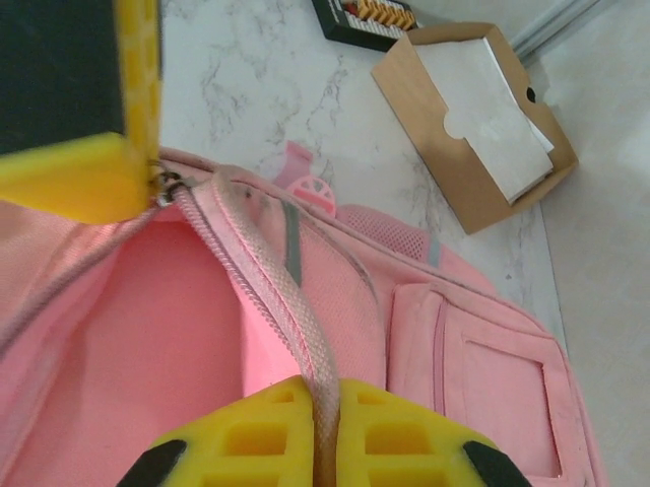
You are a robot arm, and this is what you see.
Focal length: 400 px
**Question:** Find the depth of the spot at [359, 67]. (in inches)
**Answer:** Approx. 16.9 in.

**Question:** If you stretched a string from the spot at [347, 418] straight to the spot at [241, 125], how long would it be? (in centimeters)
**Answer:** Approx. 29.2 cm.

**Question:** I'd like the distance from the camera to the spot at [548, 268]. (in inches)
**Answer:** Approx. 19.5 in.

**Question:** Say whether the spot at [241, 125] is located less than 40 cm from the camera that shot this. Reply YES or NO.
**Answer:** YES.

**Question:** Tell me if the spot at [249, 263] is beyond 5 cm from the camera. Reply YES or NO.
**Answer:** YES.

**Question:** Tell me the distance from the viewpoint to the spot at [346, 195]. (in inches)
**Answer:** Approx. 14.0 in.

